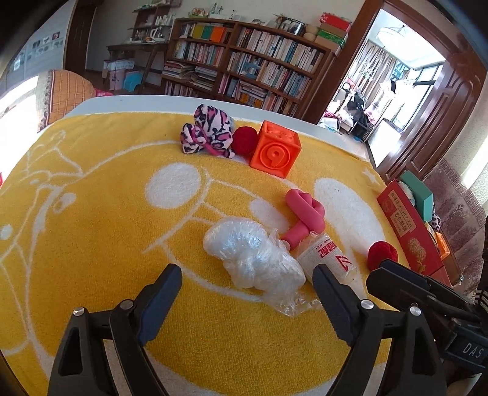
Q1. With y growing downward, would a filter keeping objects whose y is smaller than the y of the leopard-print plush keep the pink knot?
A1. No

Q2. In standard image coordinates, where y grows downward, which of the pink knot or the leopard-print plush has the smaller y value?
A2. The leopard-print plush

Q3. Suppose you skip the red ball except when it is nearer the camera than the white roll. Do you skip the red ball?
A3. Yes

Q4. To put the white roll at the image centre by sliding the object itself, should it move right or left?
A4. Left

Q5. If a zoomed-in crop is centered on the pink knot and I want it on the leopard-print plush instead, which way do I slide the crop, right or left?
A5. Left

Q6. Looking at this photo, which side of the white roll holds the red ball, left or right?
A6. Left

